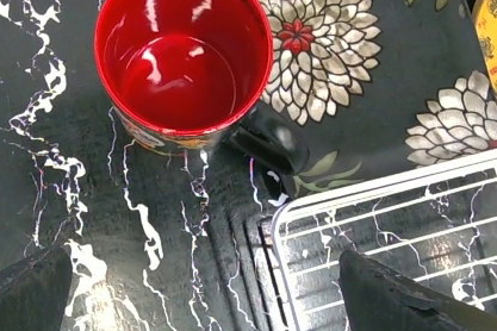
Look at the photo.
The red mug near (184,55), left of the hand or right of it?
Left.
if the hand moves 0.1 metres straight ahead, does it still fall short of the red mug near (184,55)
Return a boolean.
True
